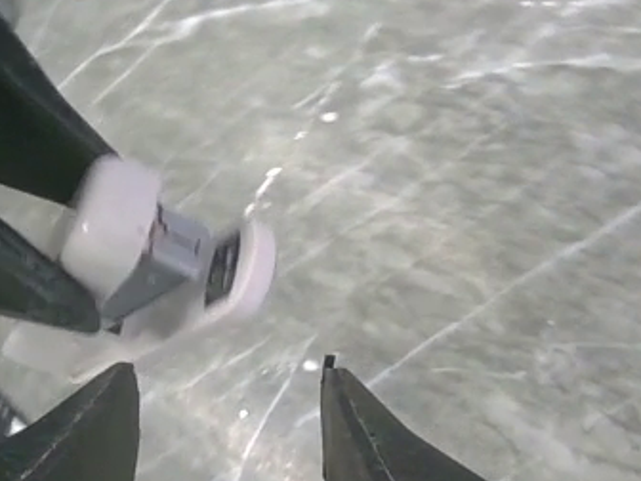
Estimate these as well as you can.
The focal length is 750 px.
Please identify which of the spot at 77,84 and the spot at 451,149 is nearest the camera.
the spot at 451,149
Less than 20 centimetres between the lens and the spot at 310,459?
no
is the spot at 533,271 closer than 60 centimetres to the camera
yes
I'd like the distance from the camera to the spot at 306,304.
approximately 41.2 centimetres
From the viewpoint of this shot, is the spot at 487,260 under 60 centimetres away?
yes
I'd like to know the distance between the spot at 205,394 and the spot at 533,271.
approximately 18.7 centimetres
